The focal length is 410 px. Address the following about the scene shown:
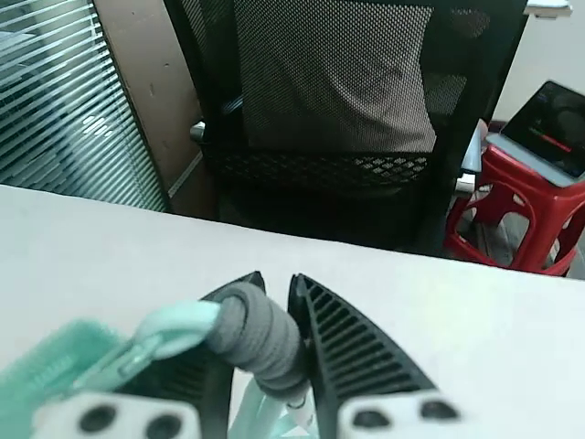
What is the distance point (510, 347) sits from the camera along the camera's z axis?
1.105 ft

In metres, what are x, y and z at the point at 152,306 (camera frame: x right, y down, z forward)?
(-0.131, 0.076, 0.360)

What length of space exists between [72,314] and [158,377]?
319 millimetres

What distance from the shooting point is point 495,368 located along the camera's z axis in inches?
12.76

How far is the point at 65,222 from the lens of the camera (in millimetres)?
435

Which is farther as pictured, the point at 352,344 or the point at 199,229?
the point at 199,229

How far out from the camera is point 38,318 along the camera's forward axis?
0.350 meters

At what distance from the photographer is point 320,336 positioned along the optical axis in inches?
4.08

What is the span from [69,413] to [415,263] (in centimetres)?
36.2

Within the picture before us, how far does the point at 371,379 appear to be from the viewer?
8.8 centimetres

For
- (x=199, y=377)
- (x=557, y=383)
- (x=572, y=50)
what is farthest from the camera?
(x=572, y=50)

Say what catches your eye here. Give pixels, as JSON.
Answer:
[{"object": "black mesh chair", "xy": [338, 110]}, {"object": "red stool", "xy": [521, 210]}]

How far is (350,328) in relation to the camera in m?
0.105

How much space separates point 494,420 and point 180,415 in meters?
0.291

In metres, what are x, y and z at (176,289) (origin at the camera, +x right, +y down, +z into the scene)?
(-0.114, 0.063, 0.374)

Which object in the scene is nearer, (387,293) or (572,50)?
(387,293)

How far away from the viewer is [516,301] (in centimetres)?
37.1

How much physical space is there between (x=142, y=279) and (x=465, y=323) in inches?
11.45
